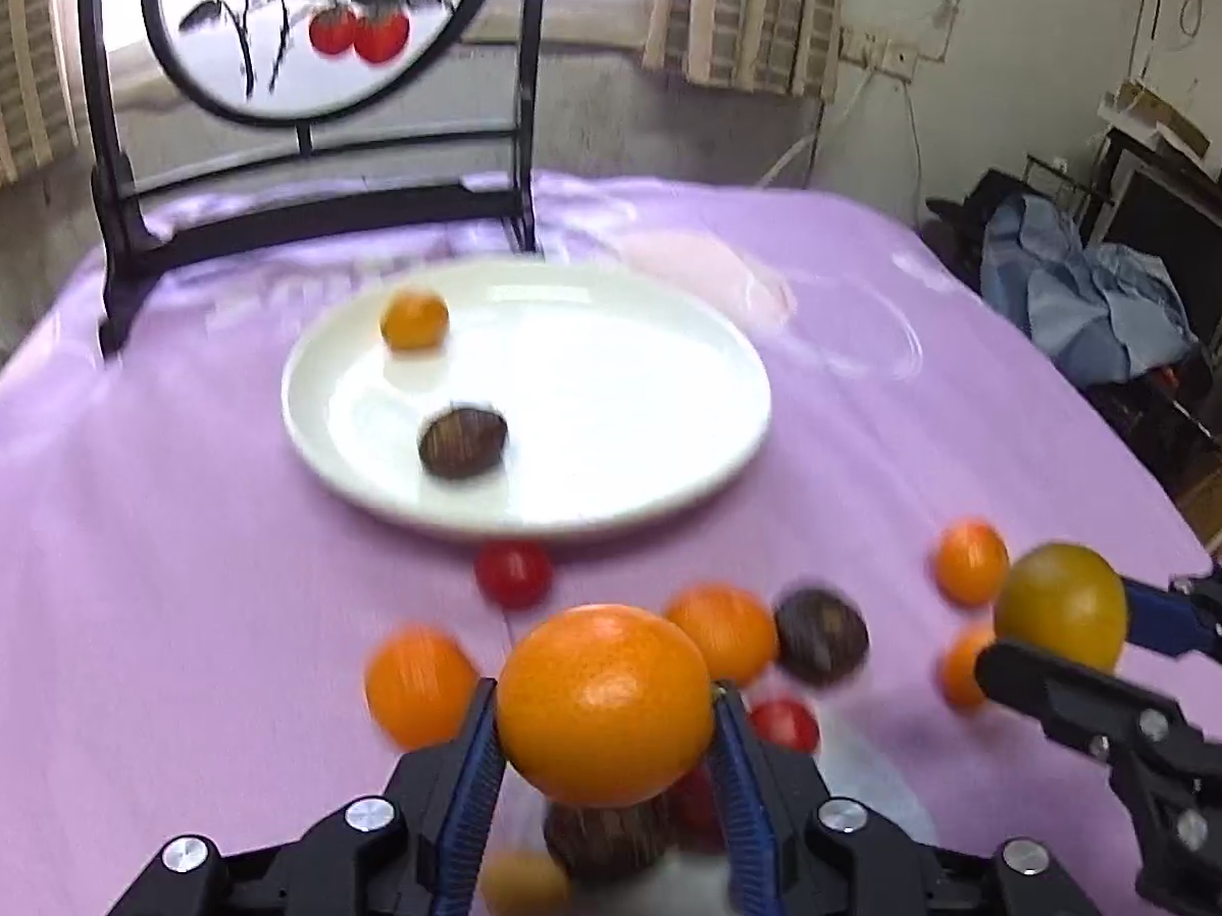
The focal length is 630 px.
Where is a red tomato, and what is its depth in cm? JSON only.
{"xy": [513, 574], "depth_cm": 24.1}
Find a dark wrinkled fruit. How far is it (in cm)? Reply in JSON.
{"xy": [462, 443], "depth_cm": 27.5}
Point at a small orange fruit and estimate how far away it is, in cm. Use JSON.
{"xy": [415, 319], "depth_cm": 33.9}
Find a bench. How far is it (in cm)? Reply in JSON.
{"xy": [105, 588], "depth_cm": 23.0}
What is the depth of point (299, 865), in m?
0.06
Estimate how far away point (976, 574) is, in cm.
26.2
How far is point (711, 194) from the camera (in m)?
0.57
